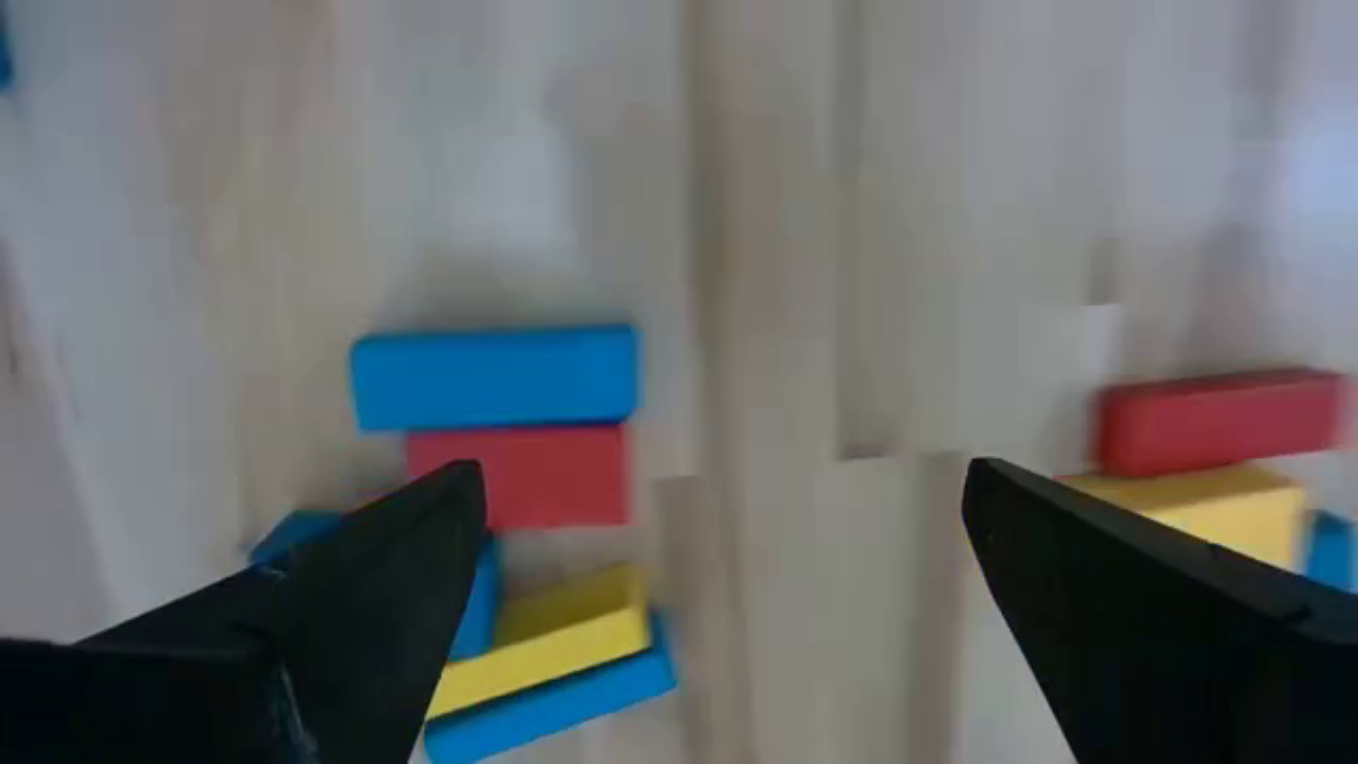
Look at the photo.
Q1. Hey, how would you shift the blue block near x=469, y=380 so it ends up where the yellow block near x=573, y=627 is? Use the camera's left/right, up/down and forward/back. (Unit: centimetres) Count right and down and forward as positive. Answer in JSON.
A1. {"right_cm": 2.4, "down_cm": 6.8, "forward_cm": 1.5}

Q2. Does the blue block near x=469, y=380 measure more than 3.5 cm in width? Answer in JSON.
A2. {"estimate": false}

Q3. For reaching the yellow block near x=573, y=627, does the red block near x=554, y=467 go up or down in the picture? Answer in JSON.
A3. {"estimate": "down"}

